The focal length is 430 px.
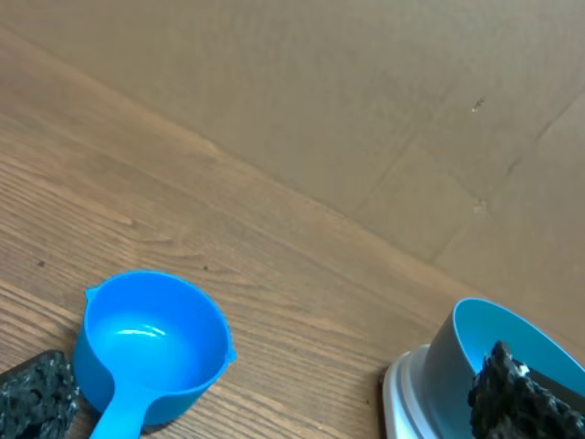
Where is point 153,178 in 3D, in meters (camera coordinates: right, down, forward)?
(-0.149, -0.044, 0.454)

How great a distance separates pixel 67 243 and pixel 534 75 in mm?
570

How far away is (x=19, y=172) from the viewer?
13.88 inches

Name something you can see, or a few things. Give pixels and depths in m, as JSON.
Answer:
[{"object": "scoop", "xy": [153, 342], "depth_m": 0.270}]

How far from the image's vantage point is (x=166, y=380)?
25.5 centimetres

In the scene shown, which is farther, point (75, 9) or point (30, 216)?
point (75, 9)

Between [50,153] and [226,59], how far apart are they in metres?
0.264

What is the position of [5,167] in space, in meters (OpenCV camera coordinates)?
(-0.239, -0.043, 0.348)

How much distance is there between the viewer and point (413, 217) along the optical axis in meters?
0.646

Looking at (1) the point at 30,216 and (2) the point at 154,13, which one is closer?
(1) the point at 30,216

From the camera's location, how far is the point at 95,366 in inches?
8.23

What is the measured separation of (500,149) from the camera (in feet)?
1.949

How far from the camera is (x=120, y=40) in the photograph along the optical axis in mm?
559

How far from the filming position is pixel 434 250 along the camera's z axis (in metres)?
0.669

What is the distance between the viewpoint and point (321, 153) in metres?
0.611

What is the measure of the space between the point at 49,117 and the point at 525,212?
63.4 cm

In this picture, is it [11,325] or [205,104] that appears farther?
[205,104]

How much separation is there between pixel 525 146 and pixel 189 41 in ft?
1.553
